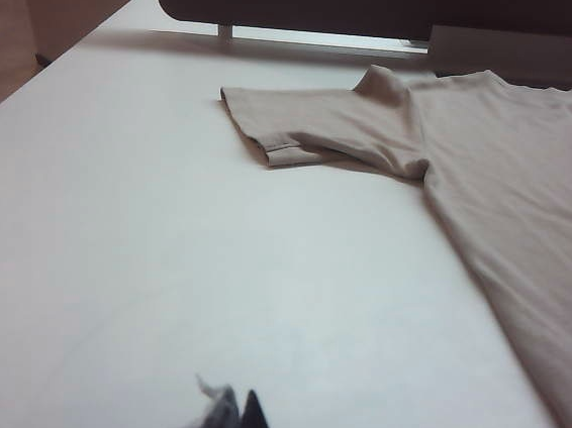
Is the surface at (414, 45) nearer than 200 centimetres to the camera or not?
yes
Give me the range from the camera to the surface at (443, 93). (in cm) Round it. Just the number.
60
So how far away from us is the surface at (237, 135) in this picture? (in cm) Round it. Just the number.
47
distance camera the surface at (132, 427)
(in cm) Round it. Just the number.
21
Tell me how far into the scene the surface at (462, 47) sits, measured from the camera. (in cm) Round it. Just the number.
70
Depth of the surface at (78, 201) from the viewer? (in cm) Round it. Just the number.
35
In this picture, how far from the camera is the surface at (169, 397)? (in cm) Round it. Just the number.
23
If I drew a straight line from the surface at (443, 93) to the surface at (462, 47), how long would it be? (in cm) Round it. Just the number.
15
